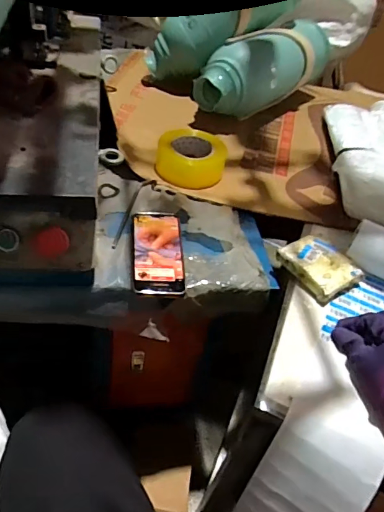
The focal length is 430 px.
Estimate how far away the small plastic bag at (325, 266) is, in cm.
65.1
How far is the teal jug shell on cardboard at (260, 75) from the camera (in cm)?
97.6
